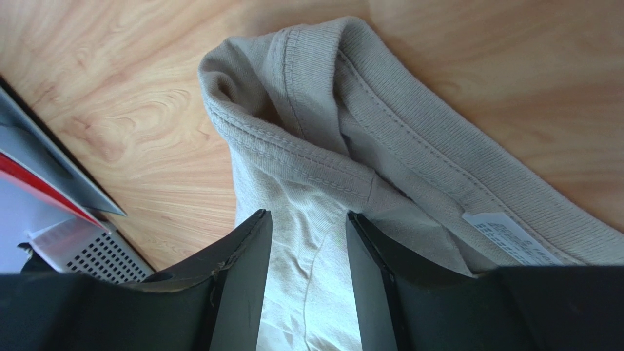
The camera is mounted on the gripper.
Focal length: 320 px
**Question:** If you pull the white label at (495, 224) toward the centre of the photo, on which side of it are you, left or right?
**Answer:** left

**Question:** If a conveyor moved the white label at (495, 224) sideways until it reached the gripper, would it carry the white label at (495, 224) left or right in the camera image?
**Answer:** left

